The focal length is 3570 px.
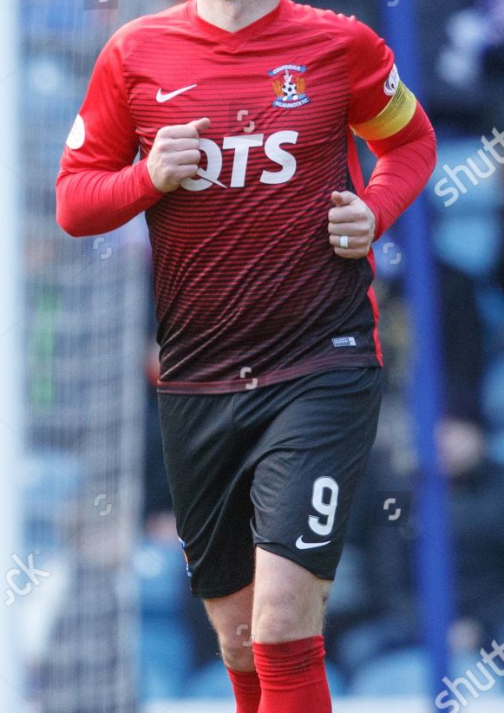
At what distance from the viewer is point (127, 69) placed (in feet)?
23.4

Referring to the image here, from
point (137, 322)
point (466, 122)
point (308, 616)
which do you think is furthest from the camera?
point (466, 122)

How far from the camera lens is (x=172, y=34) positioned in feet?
23.5

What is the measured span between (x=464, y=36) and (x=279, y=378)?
1006cm

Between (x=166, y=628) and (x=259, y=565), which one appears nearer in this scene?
(x=259, y=565)

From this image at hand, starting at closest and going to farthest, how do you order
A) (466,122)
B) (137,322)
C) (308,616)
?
(308,616) → (137,322) → (466,122)

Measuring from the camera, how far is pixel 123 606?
1312cm

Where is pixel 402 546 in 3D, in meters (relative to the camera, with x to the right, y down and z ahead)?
(0.63, 0.80, 15.02)

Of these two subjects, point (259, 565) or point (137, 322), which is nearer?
point (259, 565)

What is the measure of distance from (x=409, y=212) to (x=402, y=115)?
5233mm

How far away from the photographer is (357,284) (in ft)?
23.3

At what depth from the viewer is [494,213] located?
16.5 metres

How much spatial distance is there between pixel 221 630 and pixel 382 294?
7.46 m

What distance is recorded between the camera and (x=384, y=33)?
13.2 m

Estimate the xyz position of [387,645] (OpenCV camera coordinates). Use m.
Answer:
(0.56, 1.19, 14.70)

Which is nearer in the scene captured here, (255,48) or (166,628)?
(255,48)

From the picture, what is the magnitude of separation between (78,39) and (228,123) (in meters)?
7.75

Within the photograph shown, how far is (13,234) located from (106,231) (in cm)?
528

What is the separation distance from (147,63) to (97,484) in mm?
6452

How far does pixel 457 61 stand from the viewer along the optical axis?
658 inches

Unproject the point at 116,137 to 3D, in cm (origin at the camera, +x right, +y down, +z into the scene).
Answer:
(-27, -44, 723)

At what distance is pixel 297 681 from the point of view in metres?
6.63

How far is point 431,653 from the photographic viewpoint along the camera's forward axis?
1230 centimetres
